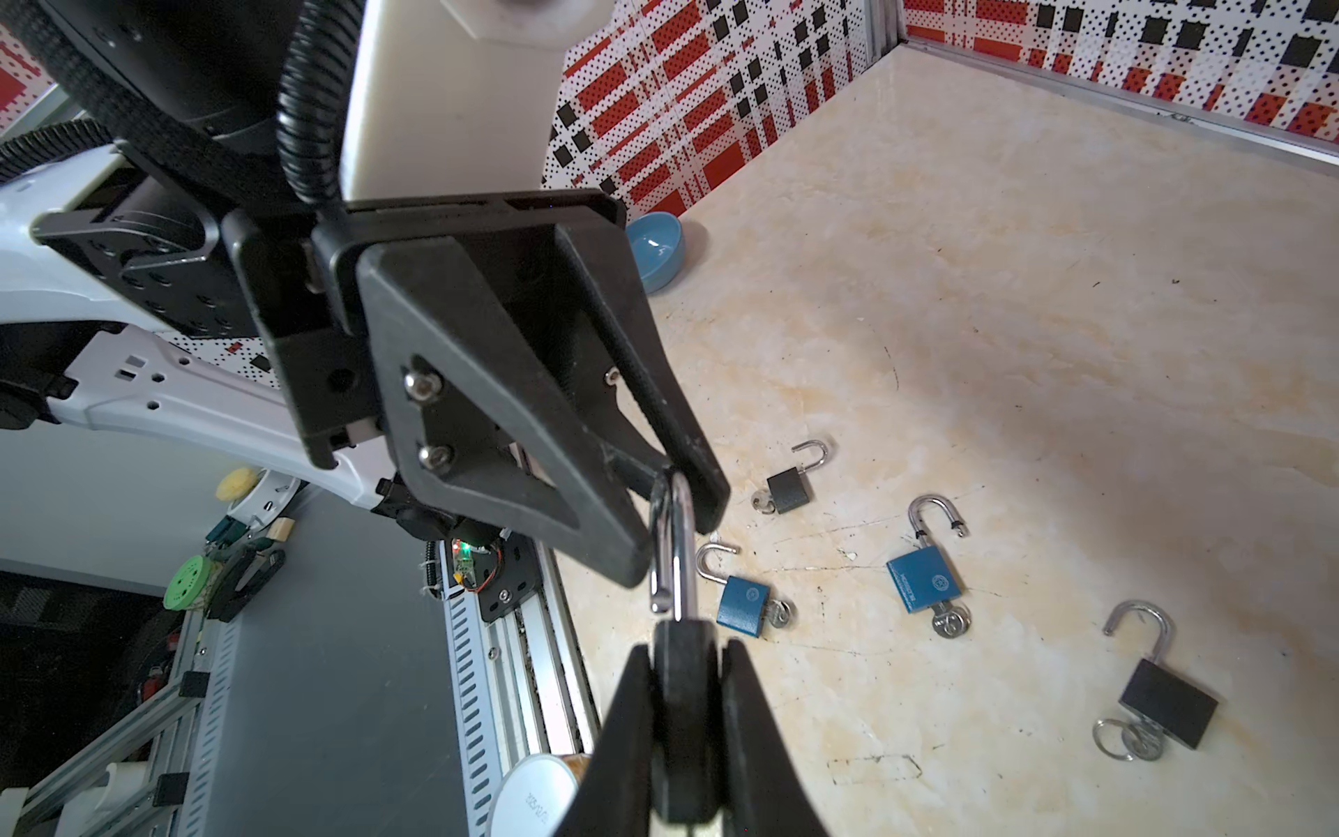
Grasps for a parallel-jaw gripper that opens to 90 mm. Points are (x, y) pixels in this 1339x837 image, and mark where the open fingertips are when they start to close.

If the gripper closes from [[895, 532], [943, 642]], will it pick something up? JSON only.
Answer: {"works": true}

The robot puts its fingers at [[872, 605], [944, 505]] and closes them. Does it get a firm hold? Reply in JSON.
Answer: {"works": false, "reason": "slips"}

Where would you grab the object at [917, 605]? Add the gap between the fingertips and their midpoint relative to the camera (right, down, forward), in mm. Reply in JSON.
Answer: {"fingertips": [[858, 576], [974, 549]], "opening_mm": 82, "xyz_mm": [175, 107, 348]}

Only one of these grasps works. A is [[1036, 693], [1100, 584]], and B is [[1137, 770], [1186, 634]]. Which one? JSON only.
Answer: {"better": "B", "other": "misses"}

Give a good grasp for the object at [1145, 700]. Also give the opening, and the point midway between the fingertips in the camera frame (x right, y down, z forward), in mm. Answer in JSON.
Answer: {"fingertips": [[1105, 662], [1228, 741]], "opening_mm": 54, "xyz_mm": [276, 155, 266]}

